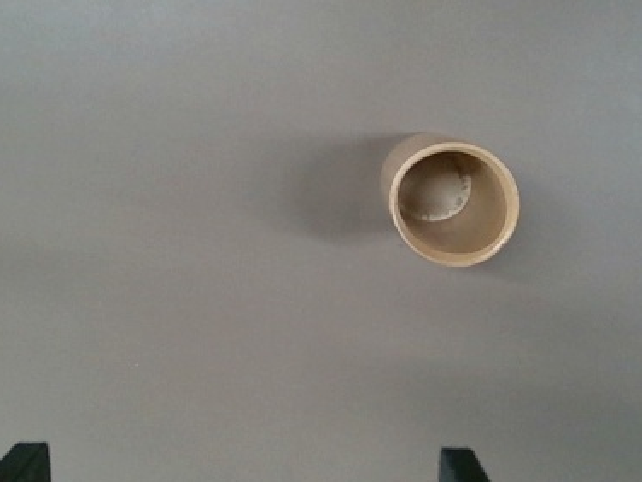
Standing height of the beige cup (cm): 12
